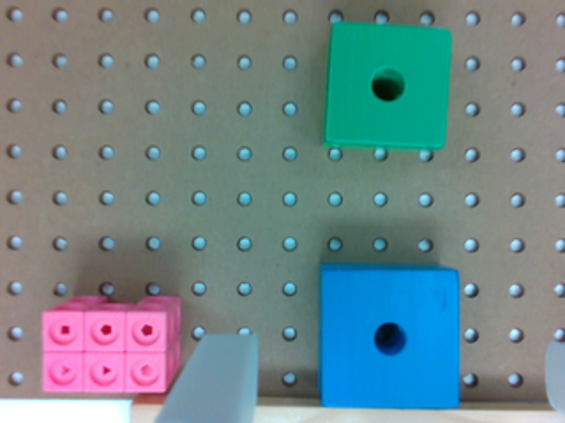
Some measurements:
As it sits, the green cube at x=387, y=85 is 3 cm tall.
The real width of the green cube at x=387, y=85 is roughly 6 cm.
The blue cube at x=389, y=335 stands 3 cm high.
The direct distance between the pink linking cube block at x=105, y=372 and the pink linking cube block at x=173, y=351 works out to 4 cm.
